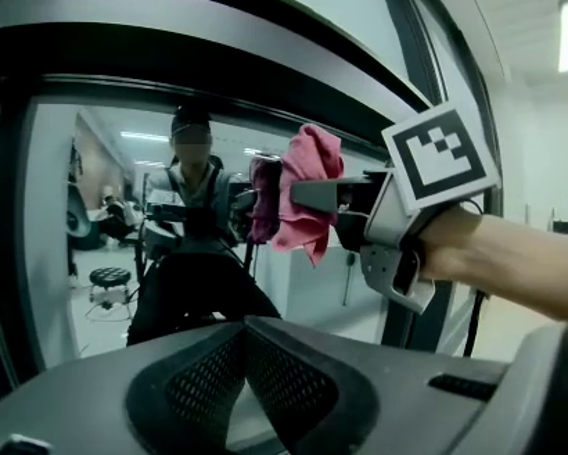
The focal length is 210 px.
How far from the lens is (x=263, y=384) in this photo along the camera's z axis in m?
0.091

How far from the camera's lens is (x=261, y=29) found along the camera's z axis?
16.9 centimetres

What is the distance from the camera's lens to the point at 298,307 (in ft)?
4.042

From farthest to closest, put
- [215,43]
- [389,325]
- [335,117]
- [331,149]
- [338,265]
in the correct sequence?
[338,265] → [389,325] → [335,117] → [331,149] → [215,43]

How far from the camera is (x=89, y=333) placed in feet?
2.528

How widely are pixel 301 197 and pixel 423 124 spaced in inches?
5.66

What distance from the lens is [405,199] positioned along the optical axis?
0.485 ft

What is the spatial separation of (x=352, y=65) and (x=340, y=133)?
12.2 cm

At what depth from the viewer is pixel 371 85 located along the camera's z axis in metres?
0.273

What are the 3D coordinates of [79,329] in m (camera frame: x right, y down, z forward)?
(-1.116, 0.610, 0.764)

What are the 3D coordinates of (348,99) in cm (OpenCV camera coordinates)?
(9.2, -16.8, 25.3)

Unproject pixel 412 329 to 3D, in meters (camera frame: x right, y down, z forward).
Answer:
(0.395, 0.303, 0.573)

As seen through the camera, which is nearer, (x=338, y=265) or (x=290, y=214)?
(x=290, y=214)

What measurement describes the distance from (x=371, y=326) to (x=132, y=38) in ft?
5.609

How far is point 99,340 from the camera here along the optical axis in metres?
0.752

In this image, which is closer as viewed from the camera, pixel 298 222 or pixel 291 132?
pixel 298 222

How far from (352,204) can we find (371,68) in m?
0.246

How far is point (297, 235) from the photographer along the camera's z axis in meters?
0.263

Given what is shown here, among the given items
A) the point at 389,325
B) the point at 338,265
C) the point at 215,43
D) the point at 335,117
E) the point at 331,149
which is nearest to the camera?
the point at 215,43

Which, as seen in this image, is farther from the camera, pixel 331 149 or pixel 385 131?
pixel 331 149

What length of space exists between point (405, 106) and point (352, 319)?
1451mm

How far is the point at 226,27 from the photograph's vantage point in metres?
0.149

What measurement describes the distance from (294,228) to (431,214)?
15.0 cm
